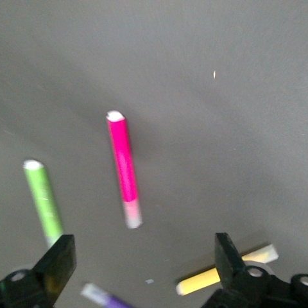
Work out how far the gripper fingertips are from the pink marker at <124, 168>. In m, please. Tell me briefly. From the end effector fingertips to the pink marker at <124, 168> it is 0.108 metres.
